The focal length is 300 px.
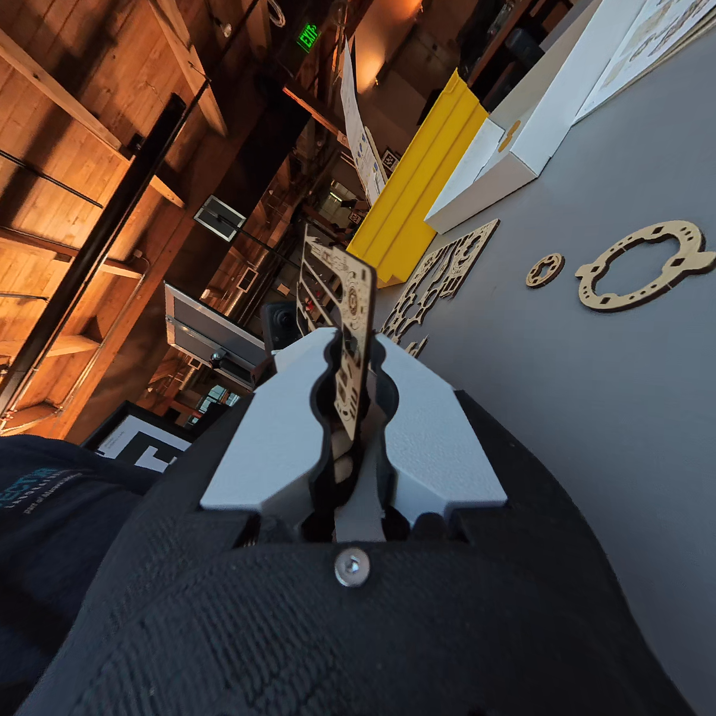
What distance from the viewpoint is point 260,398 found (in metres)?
0.092

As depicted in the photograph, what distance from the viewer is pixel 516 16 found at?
139.8 cm

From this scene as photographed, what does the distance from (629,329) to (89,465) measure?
0.466 m

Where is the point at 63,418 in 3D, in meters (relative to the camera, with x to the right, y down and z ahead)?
(-4.496, 0.925, 4.587)

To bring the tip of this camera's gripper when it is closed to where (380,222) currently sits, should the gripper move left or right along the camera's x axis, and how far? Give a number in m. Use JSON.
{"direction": "right", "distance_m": 0.033}

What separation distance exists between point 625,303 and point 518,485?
0.097m

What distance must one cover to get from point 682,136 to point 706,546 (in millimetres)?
177

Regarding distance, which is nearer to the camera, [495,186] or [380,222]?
[495,186]

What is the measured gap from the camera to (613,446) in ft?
0.317

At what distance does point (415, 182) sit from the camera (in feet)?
1.415

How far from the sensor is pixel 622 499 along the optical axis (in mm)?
87

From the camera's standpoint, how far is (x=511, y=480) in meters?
0.068

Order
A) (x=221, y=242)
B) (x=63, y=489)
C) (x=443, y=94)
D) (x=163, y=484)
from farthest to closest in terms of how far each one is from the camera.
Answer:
(x=221, y=242), (x=443, y=94), (x=63, y=489), (x=163, y=484)

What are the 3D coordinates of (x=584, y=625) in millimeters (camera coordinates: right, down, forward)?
(33, 39, 44)

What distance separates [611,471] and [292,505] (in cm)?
9.7

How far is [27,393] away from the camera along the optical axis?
4.108 meters

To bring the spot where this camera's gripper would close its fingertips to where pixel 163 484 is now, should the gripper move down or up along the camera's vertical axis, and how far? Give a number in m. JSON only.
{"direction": "down", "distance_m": 0.042}

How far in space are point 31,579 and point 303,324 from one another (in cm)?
25.7

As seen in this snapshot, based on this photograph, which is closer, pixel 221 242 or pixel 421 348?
pixel 421 348

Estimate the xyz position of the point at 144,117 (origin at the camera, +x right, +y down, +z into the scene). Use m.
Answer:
(-2.391, -2.687, 3.359)

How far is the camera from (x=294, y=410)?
8.8cm

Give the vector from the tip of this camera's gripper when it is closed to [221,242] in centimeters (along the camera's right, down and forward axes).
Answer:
(-217.5, -181.9, 463.1)

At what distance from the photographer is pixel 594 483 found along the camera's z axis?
0.096 meters

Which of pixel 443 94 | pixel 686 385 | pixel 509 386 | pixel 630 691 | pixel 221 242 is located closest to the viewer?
pixel 630 691

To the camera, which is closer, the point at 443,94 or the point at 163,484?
the point at 163,484

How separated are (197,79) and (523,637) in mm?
5058

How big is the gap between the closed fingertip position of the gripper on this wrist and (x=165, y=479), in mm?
103
